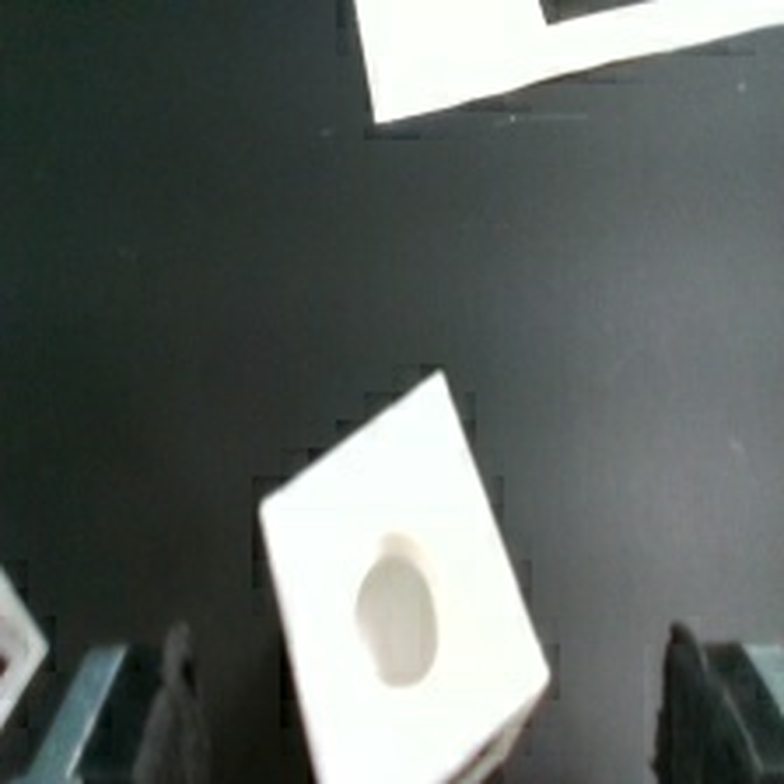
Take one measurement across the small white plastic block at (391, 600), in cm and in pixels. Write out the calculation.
Real size ≈ 3.1 cm
Opposite edges: (287, 638), (505, 560)
Size in the image = √((505 − 287)² + (638 − 560)²) = 232 px
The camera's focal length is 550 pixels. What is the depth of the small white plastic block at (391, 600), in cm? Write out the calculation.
Distance from the camera = focal length × real size ÷ size in the image = 550 × 3.1 ÷ 232 = 7.3 cm
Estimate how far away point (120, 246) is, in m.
0.131
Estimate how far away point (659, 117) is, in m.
0.149
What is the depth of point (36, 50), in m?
0.151
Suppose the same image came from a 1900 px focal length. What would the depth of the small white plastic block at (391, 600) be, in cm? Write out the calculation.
Distance from the camera = focal length × real size ÷ size in the image = 1900 × 3.1 ÷ 232 = 25.4 cm
